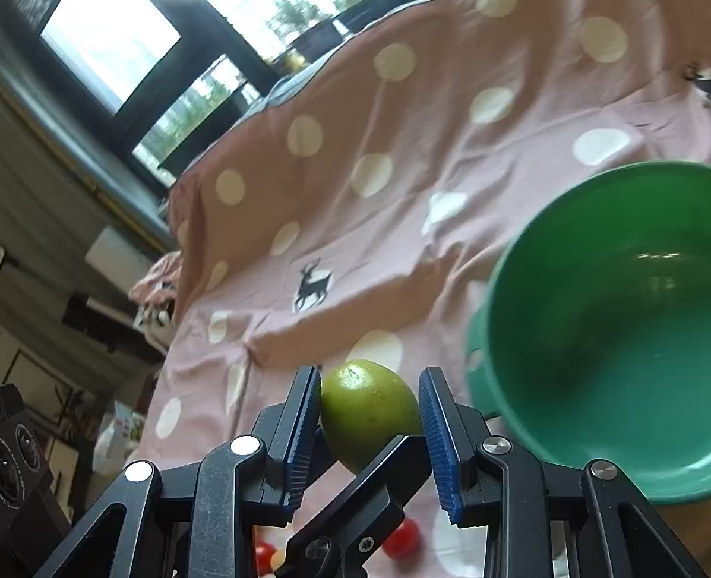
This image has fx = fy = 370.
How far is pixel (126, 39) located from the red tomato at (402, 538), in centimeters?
163 cm

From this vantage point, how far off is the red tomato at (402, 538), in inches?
8 in

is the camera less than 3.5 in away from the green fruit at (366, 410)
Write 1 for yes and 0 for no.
0

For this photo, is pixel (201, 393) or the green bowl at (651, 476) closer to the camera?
The green bowl at (651, 476)

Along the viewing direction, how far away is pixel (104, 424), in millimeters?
978 mm

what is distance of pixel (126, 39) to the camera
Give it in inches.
38 in

